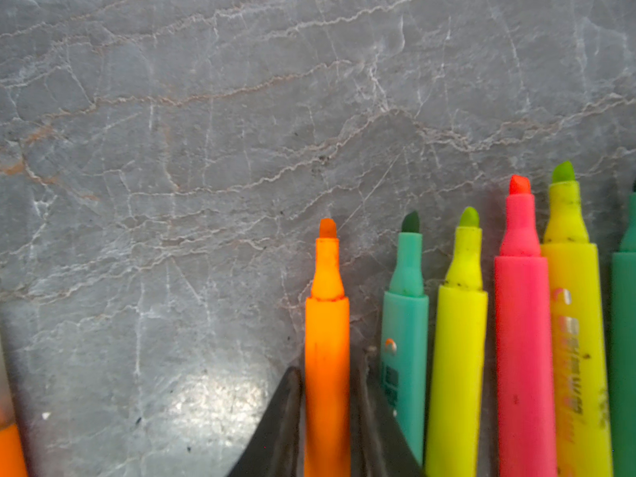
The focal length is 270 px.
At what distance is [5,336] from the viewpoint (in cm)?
11.2

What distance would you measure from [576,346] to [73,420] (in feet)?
0.579

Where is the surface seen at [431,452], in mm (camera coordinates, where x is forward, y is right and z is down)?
(86, 36, 63)

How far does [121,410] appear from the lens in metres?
0.107

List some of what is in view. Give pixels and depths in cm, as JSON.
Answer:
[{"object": "uncapped orange pen", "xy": [327, 314], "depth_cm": 8.7}]

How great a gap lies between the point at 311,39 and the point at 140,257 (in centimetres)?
10.5

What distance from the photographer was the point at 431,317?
0.320 feet

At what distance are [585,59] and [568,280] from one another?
0.263 ft

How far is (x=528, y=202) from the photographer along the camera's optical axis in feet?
0.283

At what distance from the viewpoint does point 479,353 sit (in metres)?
0.084

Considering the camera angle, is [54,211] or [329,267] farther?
[54,211]

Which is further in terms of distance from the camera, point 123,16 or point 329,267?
point 123,16

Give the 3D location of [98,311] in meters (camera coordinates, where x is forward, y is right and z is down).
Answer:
(0.109, -0.085, 0.026)

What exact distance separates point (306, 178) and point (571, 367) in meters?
0.103

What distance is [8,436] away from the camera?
0.104 metres

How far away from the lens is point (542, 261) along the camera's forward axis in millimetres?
82

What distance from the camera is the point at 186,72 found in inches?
4.31
